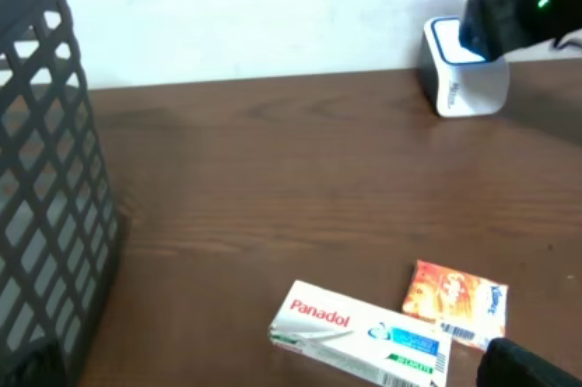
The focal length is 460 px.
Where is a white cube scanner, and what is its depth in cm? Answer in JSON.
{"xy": [465, 81], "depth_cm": 53.6}
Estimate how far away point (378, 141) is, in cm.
54.3
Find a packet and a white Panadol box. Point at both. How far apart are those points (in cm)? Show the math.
Packet: at (455, 299), depth ≈ 34.9 cm
White Panadol box: at (389, 348), depth ≈ 32.7 cm
Difference in the image plane ≈ 6.4 cm
Depth difference = 34.9 − 32.7 = 2.2 cm
Straight-line distance = √(difference in the image plane² + depth difference²) = √(6.4² + 2.2²) = 6.8 cm
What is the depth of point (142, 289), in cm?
40.7
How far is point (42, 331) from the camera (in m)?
0.274
